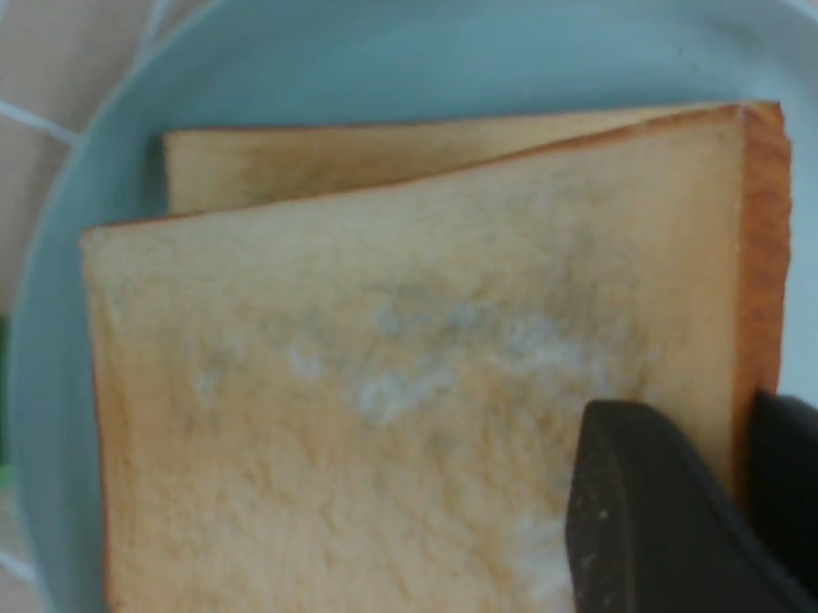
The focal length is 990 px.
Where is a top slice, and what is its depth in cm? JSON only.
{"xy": [363, 342], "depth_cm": 13.5}
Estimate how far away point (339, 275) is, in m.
0.14
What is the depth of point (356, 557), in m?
0.14
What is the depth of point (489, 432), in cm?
12.5
